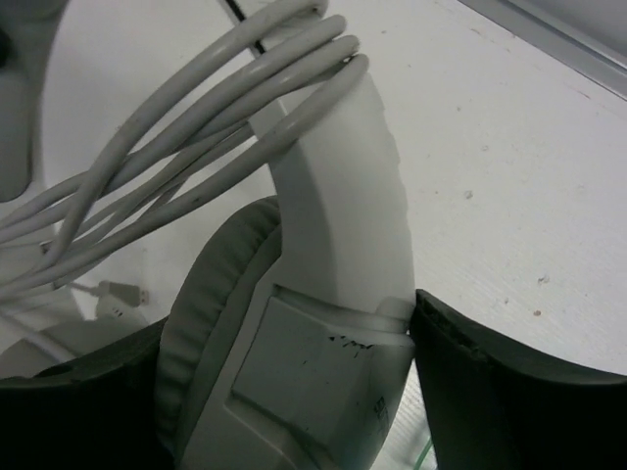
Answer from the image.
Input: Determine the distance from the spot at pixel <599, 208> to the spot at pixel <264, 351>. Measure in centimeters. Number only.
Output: 33.4
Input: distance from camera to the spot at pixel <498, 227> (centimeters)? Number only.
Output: 31.4
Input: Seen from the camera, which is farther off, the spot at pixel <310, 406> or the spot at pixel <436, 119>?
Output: spot at pixel <436, 119>
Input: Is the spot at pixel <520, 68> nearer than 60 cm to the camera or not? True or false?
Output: true
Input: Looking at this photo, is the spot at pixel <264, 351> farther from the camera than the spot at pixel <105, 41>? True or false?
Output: false
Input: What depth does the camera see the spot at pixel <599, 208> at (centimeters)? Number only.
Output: 31.4
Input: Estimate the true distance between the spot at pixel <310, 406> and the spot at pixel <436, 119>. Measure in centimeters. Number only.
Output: 30.7
